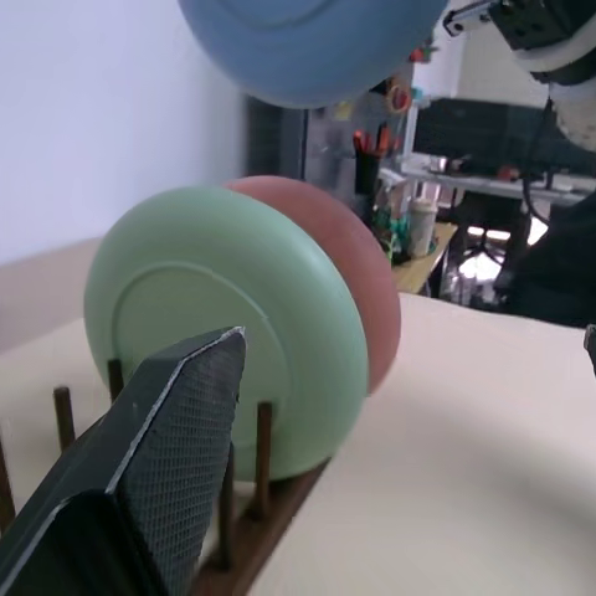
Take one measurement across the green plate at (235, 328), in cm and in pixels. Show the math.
Actual span ≈ 16.3 cm
Edges: (108, 233), (356, 418)
Apparent span = √((356 - 108)² + (418 - 233)²) = 309 px
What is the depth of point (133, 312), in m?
0.259
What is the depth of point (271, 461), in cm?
27.1
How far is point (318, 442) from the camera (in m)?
0.266
